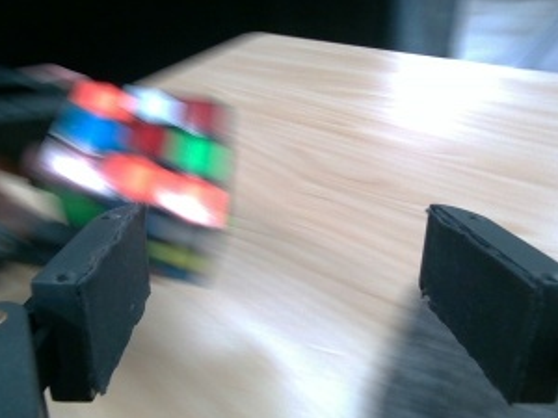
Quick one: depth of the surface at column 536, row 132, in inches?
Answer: 13.4 in
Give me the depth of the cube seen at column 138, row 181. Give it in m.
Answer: 0.134 m
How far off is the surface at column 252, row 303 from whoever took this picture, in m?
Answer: 0.239 m
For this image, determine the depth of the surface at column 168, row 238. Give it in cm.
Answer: 14.1 cm
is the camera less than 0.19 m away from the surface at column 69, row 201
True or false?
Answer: true
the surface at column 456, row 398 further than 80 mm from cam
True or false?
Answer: true
